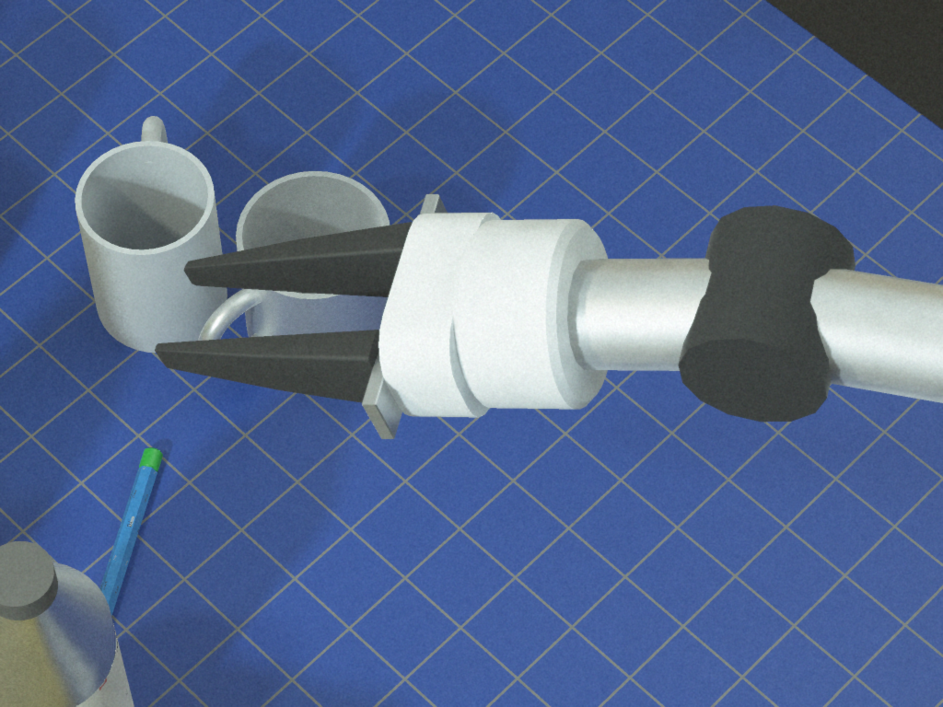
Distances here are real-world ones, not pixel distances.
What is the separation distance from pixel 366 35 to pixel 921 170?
1.019ft

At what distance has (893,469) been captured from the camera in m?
1.31

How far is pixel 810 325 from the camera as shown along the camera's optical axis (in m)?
0.93

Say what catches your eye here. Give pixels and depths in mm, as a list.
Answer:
- mug (148, 215): 1346 mm

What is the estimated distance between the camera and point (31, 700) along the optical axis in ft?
3.63

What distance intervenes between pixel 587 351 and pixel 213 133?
49.4cm

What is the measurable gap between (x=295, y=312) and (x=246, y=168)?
151 mm

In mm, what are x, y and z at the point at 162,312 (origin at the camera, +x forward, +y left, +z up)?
(1307, 154, 20)

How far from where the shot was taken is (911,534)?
128.8cm

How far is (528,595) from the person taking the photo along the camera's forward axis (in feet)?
4.16

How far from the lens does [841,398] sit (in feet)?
4.36

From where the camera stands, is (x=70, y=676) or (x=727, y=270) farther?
(x=70, y=676)

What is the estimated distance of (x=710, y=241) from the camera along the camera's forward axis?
3.179 ft

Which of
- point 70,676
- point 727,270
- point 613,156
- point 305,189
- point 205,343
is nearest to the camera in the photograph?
point 727,270

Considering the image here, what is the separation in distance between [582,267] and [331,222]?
381 millimetres

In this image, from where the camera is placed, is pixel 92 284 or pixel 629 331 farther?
pixel 92 284

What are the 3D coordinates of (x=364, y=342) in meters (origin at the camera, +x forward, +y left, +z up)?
(0.986, 0.040, 0.004)

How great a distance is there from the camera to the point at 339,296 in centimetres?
126.6
